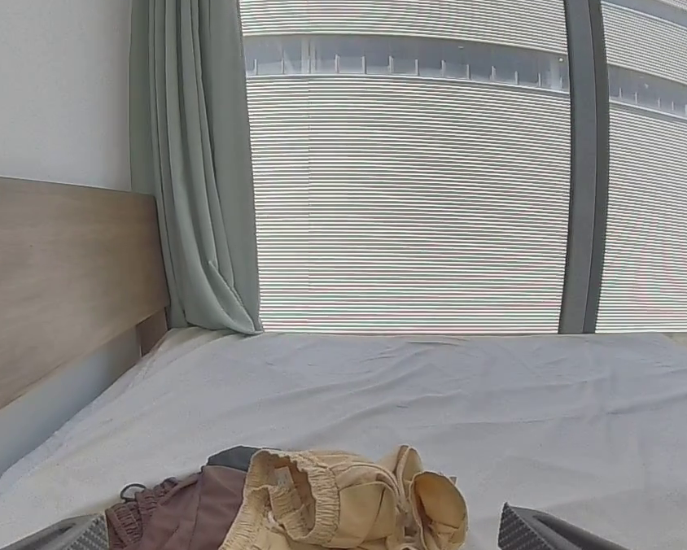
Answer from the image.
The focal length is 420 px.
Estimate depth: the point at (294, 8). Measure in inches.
Approx. 57.4 inches.
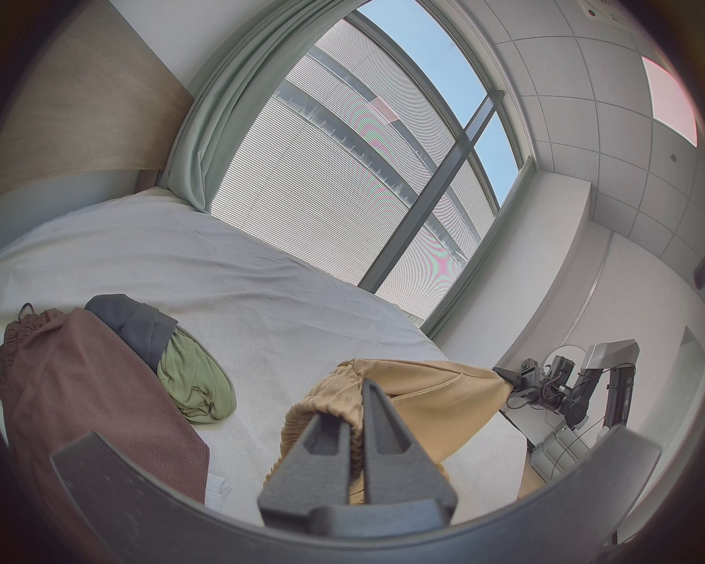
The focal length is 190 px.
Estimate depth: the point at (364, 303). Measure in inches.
Approx. 45.4 inches.
